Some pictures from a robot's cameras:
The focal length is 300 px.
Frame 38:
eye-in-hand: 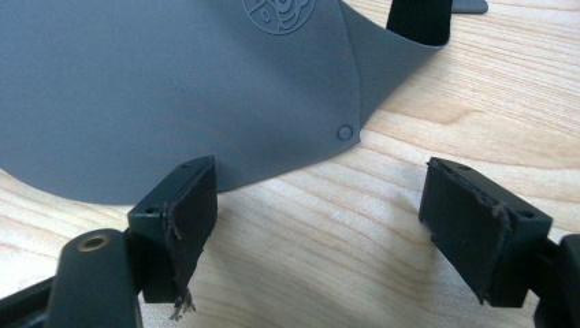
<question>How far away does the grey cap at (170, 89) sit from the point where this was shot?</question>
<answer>About 10.4 cm</answer>
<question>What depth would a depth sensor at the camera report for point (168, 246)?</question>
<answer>About 6.5 cm</answer>
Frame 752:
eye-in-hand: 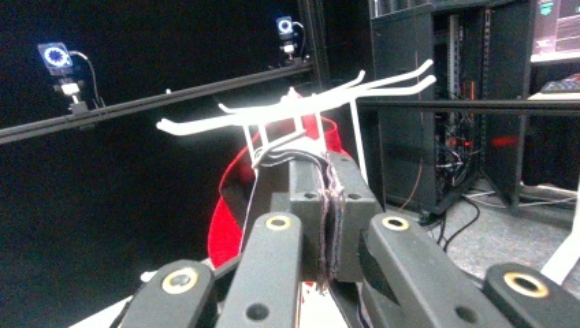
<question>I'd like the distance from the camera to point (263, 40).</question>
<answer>About 134.6 cm</answer>
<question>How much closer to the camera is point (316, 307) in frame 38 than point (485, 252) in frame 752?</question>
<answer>131.9 cm</answer>
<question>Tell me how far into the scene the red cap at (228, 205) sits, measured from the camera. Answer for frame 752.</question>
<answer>About 40.0 cm</answer>
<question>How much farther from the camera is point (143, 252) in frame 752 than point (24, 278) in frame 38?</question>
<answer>113.8 cm</answer>
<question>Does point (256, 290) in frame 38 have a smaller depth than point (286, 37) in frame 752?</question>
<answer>Yes</answer>
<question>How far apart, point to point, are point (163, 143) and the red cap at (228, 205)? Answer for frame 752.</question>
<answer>About 91.6 cm</answer>
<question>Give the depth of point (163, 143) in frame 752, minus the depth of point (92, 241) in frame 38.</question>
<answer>113.6 cm</answer>
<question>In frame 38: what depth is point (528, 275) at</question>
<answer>About 6.3 cm</answer>
